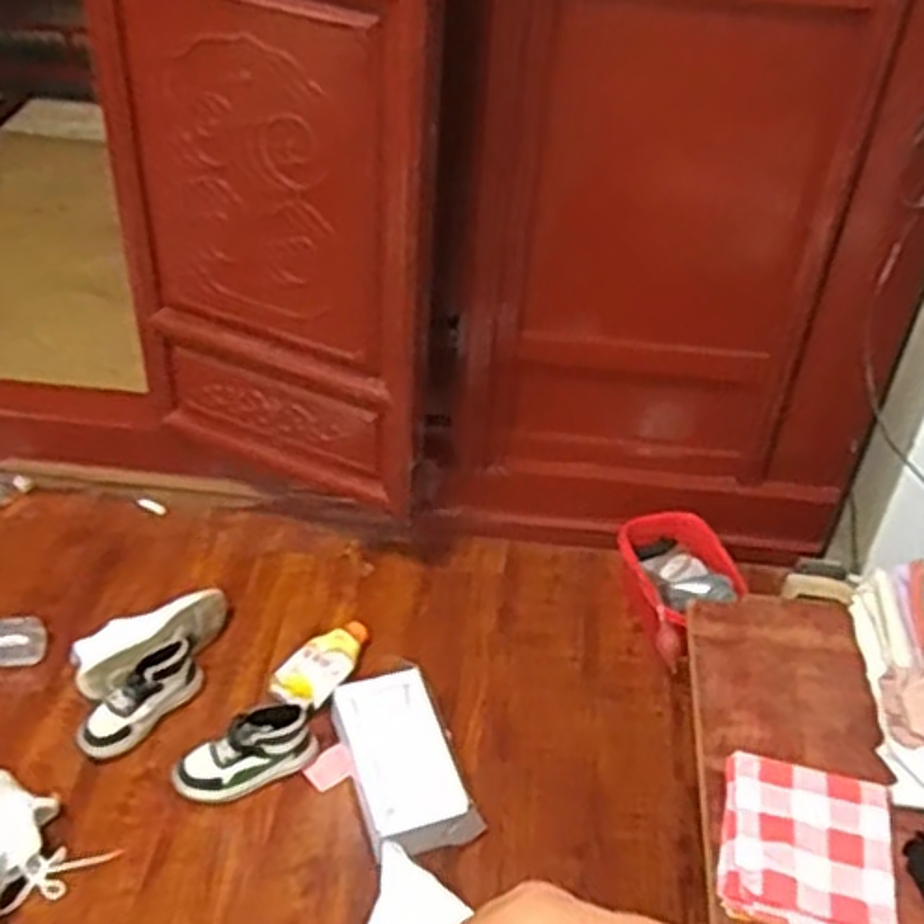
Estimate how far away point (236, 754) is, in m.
1.479
